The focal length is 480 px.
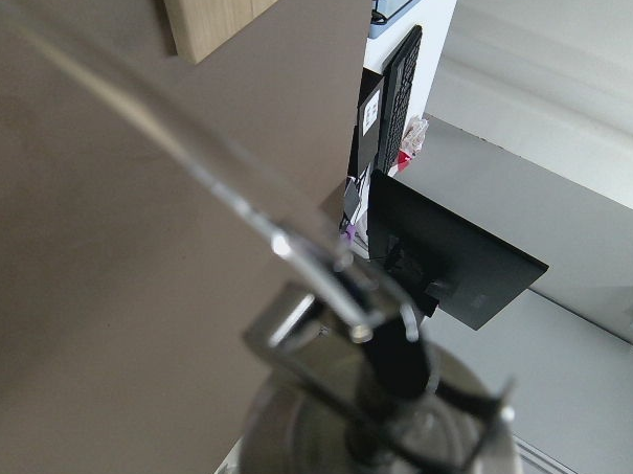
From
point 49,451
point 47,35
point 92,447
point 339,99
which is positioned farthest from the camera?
point 339,99

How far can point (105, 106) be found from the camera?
0.304m

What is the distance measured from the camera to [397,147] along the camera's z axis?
1329mm

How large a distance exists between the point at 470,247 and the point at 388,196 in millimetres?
163

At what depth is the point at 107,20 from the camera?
274 mm

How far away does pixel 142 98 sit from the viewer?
32.2cm

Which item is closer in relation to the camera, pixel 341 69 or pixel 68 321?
pixel 68 321

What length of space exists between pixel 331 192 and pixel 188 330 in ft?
1.070

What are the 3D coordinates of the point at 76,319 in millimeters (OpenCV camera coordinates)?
(-192, 66, 387)

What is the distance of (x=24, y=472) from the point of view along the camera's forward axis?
1.415 ft

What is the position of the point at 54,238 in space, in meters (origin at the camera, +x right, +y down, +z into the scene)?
(-0.175, 0.001, 0.323)

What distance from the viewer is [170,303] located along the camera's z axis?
0.509 m

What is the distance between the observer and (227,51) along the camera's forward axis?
379mm

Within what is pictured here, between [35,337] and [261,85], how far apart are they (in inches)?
11.01

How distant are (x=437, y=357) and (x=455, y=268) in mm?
632

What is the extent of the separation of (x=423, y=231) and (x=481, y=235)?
13.4 cm

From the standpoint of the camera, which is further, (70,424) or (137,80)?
(70,424)

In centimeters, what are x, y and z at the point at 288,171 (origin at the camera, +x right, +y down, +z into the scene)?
(-3.5, -8.1, 59.5)

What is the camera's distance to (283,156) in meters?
0.562

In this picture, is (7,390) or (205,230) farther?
(205,230)

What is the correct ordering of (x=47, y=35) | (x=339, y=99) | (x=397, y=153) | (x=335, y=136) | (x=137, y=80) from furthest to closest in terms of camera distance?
1. (x=397, y=153)
2. (x=335, y=136)
3. (x=339, y=99)
4. (x=137, y=80)
5. (x=47, y=35)

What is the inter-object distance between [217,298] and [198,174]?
24.0 cm

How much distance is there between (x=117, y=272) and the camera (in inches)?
15.83
